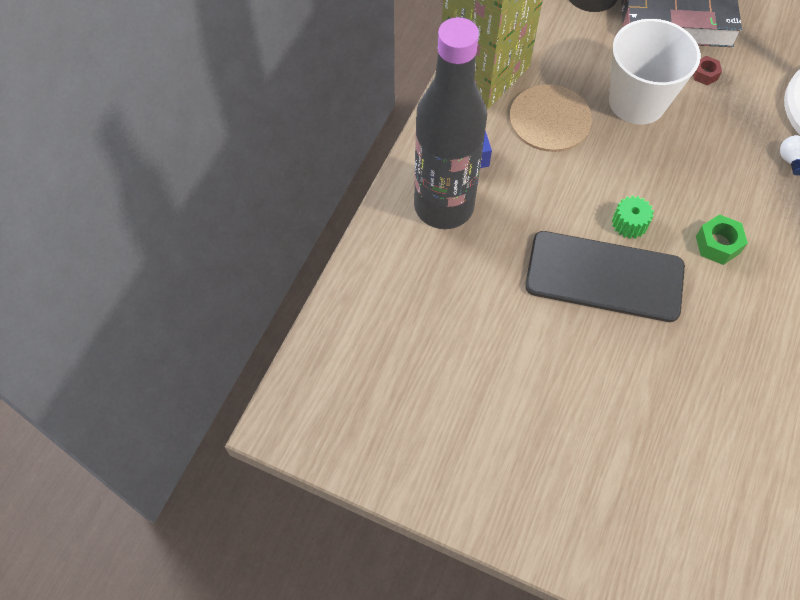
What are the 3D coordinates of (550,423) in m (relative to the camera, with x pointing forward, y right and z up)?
(0.739, 0.131, -0.107)

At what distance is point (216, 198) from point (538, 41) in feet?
1.95

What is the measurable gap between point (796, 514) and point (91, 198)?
2.659ft

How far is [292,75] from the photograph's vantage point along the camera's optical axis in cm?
141.3

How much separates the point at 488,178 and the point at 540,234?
0.09 meters

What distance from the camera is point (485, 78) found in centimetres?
85.8

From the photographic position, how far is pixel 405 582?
1.55m

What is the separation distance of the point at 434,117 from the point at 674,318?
0.29 m

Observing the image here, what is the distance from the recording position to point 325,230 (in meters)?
1.88

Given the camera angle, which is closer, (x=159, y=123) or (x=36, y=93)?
(x=36, y=93)

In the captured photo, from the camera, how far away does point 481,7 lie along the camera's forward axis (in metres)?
0.79

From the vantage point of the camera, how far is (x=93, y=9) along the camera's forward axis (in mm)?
879

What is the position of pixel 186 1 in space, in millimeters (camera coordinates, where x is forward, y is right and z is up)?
(1035, -260, 363)

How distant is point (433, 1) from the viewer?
2.19m

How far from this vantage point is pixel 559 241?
2.666 feet

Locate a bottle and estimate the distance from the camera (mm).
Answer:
(450, 131), 699 mm

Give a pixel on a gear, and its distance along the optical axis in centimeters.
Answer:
[632,217], 80.6 centimeters

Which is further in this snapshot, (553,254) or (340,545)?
(340,545)

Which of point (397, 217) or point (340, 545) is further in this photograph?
point (340, 545)
